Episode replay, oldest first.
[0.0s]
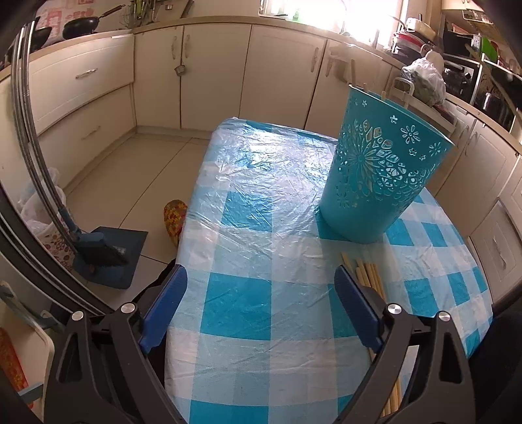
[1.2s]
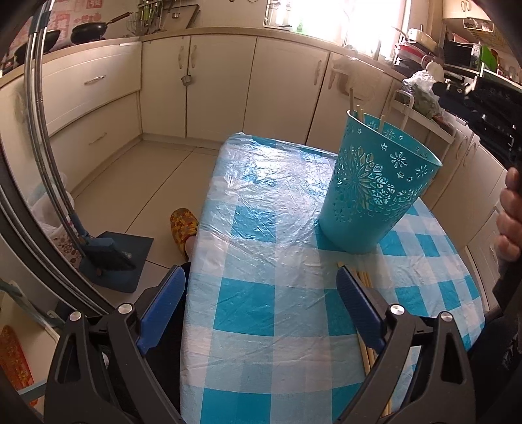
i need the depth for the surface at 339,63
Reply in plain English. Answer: Measured from the camera, the surface at 339,63 is 0.699 m away.
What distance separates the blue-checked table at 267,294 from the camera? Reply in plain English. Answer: The blue-checked table at 267,294 is at a depth of 0.191 m.
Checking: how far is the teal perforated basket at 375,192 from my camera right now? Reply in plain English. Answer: From where the picture was taken, the teal perforated basket at 375,192 is about 0.179 m away.
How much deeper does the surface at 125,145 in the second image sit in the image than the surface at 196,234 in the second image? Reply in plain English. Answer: With the surface at 196,234 in the second image set to zero depth, the surface at 125,145 in the second image sits at 0.822 m.
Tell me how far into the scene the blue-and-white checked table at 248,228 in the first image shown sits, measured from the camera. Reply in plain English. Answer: The picture puts the blue-and-white checked table at 248,228 in the first image shown at a depth of 0.212 m.
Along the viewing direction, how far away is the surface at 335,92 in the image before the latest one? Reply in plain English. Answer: The camera depth at the surface at 335,92 in the image before the latest one is 0.835 m.
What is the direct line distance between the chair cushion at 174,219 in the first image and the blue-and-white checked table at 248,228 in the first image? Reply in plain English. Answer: The distance of the chair cushion at 174,219 in the first image from the blue-and-white checked table at 248,228 in the first image is about 0.462 m.
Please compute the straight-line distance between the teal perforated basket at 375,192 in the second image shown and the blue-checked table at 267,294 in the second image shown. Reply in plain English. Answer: Taking depth into account, the teal perforated basket at 375,192 in the second image shown and the blue-checked table at 267,294 in the second image shown are 0.150 m apart.
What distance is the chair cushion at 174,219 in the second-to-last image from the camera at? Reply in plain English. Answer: The camera depth at the chair cushion at 174,219 in the second-to-last image is 0.596 m.
